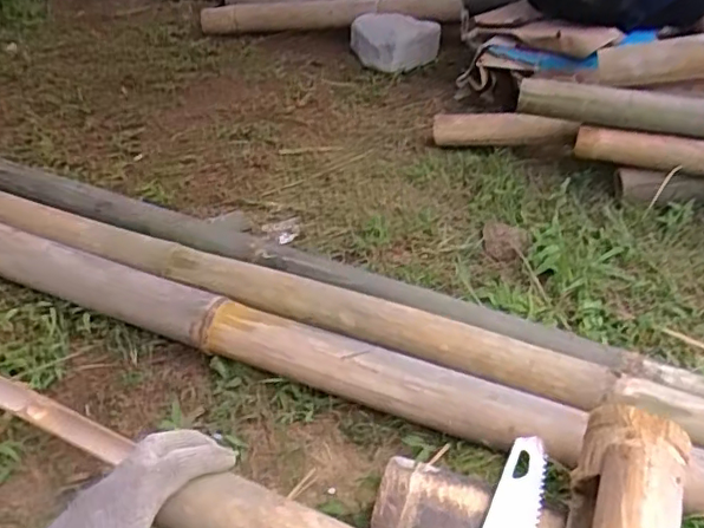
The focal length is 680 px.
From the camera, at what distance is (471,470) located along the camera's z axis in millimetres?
777

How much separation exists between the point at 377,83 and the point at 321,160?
0.380m

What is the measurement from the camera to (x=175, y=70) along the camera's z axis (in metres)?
1.735

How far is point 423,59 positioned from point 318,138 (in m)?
0.411

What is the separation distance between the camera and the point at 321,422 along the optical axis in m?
0.864

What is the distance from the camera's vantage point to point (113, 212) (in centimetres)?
113.9

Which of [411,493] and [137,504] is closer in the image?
[137,504]

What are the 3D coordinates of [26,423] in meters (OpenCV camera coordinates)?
(-0.418, 0.205, 0.862)

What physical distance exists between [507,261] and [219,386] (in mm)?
482

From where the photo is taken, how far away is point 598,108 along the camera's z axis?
1124mm

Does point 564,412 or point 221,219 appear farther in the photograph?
point 221,219

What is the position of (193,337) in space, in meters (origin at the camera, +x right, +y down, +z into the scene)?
(-0.216, 0.100, 0.917)

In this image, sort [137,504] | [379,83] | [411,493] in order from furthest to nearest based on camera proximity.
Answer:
[379,83], [411,493], [137,504]

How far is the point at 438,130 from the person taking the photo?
1319 millimetres

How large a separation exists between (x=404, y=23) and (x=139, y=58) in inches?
27.92

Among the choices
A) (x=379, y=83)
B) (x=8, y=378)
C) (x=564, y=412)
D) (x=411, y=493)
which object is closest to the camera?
(x=411, y=493)

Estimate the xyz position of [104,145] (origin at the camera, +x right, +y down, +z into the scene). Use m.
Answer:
(-0.508, -0.242, 1.384)

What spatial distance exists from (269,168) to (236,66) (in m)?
0.476

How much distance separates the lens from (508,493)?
65.7 centimetres

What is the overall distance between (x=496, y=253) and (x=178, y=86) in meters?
0.898

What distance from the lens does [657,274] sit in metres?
1.035

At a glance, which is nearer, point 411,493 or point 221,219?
point 411,493

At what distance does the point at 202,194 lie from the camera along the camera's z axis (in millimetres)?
1284
